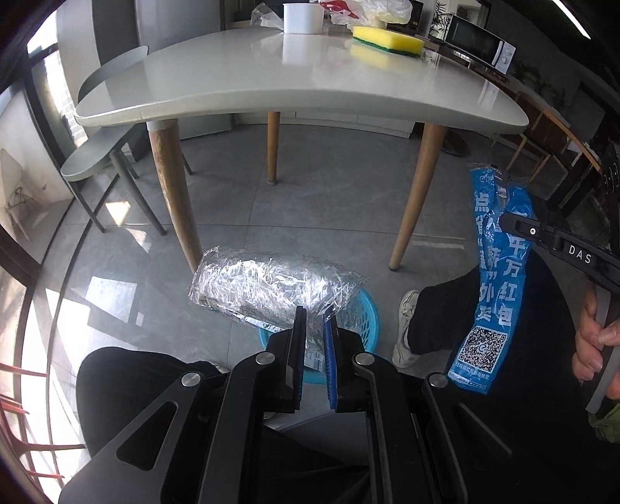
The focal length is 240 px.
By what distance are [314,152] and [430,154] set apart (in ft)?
2.986

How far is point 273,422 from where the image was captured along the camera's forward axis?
583mm

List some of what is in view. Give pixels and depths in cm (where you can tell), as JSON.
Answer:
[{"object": "glossy printed blue plastic wrapper", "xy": [500, 271], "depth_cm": 17.4}, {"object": "table", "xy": [270, 77]}, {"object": "tabletop", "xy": [302, 81]}, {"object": "floor tiles", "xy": [328, 216], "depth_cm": 99.7}, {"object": "sponge", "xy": [388, 40]}]

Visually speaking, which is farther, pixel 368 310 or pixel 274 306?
pixel 368 310

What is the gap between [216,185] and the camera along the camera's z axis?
1.068 meters

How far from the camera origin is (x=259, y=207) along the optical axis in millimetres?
1004

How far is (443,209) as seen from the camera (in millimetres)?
1086

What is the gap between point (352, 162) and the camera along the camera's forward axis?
1.216 metres

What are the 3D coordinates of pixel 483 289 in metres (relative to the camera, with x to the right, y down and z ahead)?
(0.168, 0.033, 0.190)

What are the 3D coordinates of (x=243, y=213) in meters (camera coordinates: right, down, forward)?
(-0.303, -0.185, 0.984)

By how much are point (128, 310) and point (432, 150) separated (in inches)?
44.00

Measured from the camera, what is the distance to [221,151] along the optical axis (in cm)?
121.7

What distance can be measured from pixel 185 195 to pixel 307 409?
2.149 ft

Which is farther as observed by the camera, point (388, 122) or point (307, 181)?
point (388, 122)

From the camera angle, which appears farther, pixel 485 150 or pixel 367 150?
pixel 485 150

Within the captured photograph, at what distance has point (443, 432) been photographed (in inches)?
1.73

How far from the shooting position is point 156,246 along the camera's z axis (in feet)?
2.845

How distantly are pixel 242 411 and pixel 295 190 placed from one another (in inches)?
42.36
